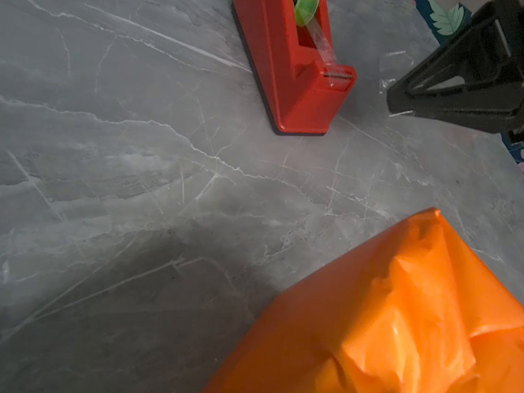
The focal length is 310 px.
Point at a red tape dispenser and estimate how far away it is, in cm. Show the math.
Position in the image: (281, 15)
Opposite edges: (250, 61), (330, 32)
Size in the image = sqrt((330 - 250)^2 + (61 - 32)^2) = 85 px
Physical size: about 7.3 cm
Depth = focal length * physical size / size in the image = 310 * 7.3 / 85 = 26.6 cm
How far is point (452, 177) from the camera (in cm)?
39.3
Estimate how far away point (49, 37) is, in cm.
21.9
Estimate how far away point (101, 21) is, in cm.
24.3
